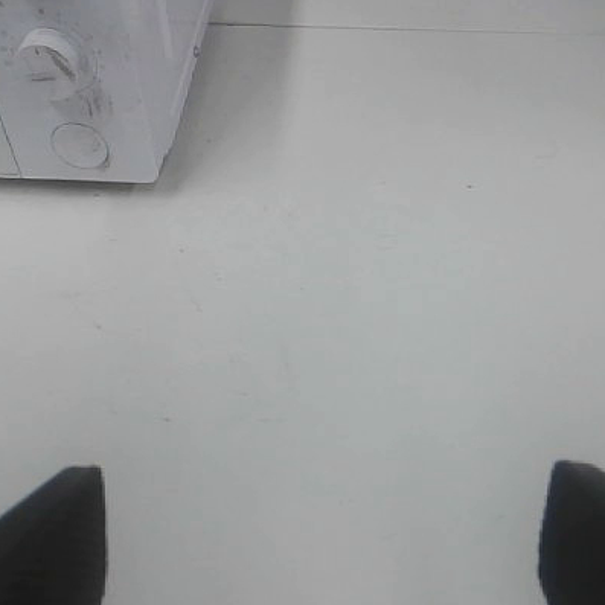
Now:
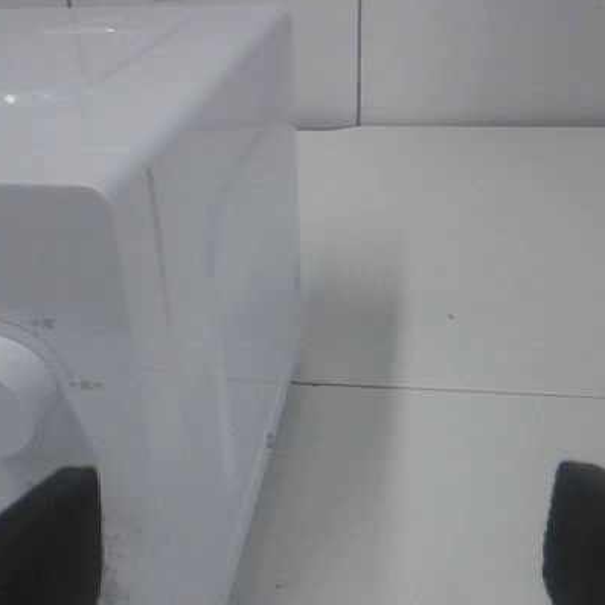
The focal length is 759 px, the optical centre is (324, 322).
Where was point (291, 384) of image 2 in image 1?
[211, 23]
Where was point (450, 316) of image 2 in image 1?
out of view
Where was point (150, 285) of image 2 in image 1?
out of view
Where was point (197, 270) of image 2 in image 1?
out of view
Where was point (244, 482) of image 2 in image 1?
[179, 64]
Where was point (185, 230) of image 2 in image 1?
out of view
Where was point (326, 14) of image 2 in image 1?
out of view
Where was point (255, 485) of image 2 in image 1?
[187, 75]
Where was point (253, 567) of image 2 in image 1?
[190, 132]
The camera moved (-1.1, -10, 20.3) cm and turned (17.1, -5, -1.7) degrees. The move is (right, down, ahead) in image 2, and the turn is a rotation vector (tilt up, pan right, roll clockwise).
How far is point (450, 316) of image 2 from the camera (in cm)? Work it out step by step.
In image 1: out of view, so can't triangulate
Estimated depth ≈ 62.7 cm
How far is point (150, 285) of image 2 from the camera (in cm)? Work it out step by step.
In image 1: out of view, so can't triangulate
Estimated depth ≈ 24.8 cm
